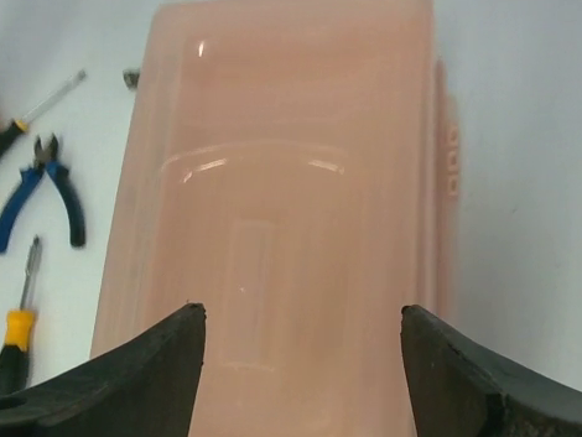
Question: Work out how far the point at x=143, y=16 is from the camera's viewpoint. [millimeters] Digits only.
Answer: 627

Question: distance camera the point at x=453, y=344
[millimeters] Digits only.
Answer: 103

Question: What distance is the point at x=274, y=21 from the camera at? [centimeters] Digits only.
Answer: 32.5

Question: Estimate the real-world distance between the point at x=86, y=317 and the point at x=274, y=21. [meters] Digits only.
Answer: 0.370

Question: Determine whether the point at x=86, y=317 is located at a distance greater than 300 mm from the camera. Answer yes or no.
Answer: yes

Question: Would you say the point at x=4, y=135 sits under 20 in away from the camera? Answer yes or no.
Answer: no

